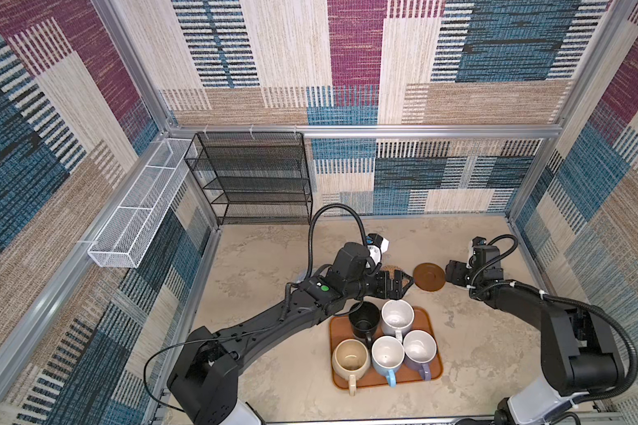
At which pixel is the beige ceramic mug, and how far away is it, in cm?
(351, 358), 86.6 cm
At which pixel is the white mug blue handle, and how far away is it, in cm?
(388, 351), 83.3 cm
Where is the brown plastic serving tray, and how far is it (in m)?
(371, 349), 0.788 m
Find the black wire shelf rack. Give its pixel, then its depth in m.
(247, 178), 1.115 m
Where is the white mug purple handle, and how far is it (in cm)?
(420, 347), 86.6 cm
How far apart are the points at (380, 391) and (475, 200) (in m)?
0.802
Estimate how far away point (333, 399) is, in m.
0.822
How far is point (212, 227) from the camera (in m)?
1.258
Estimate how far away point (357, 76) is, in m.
0.849
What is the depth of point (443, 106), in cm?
92.4
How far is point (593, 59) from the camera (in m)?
0.806
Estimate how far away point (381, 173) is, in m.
1.117
